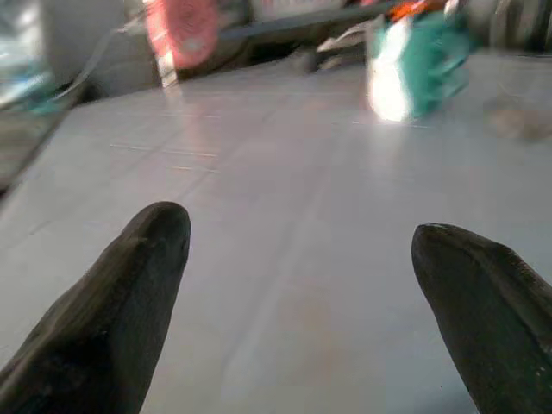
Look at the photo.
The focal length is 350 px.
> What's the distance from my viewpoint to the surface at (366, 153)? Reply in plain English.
It's about 12.5 in away.
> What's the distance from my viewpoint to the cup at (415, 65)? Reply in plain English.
It's about 13.2 in away.
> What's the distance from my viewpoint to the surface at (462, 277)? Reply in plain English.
It's about 3.1 in away.
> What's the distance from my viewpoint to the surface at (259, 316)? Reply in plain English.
It's about 7.0 in away.
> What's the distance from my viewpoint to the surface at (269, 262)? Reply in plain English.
It's about 8.3 in away.
